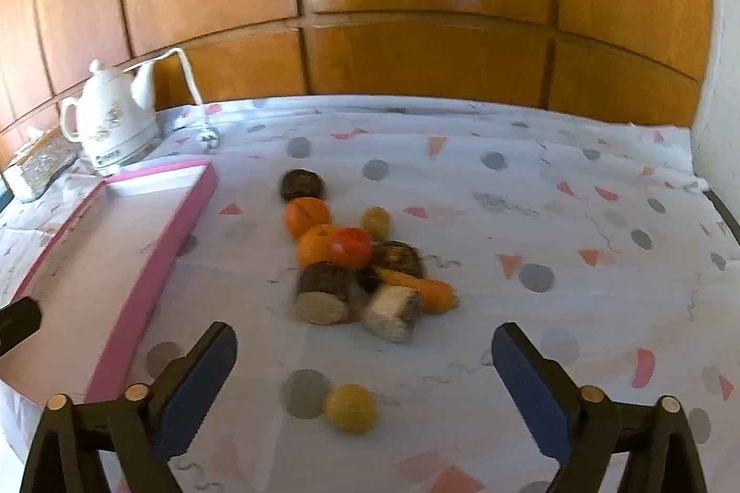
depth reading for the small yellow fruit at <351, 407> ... 14.5 cm
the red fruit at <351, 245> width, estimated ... 2.7 cm
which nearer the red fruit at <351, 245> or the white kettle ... the red fruit
